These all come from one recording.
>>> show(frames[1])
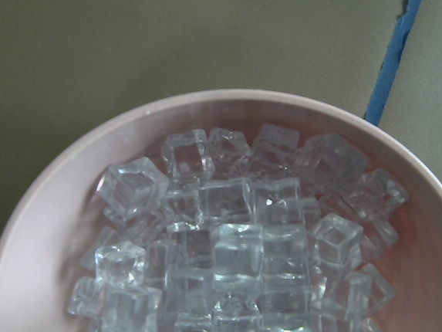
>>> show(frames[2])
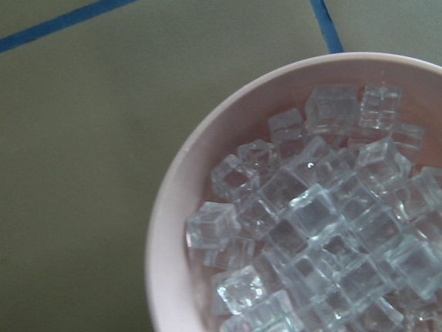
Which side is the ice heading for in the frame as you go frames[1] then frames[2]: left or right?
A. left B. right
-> B
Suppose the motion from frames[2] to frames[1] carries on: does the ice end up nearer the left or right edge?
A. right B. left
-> B
